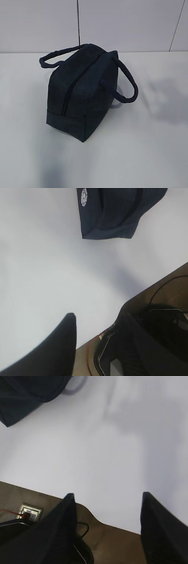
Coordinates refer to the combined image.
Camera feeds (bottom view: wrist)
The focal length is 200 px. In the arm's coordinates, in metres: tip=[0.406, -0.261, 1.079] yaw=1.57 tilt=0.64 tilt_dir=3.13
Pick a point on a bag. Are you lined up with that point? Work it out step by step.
Bag: pixel (16, 394)
Spot straight below the gripper: (104, 507)
Error right in the image ≈ -0.174 m
Error up in the image ≈ 0.227 m
Image right, in the arm's axes = (cos(yaw), sin(yaw)) = (cos(1.57), sin(1.57)) = (0.001, 1.000)
Image up, in the arm's axes = (-sin(yaw), cos(yaw)) = (-1.000, 0.001)
Move = error right × image right + error up × image up = -0.174 × (0.001, 1.000) + 0.227 × (-1.000, 0.001) = (-0.227, -0.174) m
Goal = tip + move = (0.406, -0.261) + (-0.227, -0.174) = (0.179, -0.435) m
Distance to move = √((-0.227)² + (-0.174)²) = 0.286 m
Lined up (within 0.02 m)? 0.286 ≥ 0.02, so no
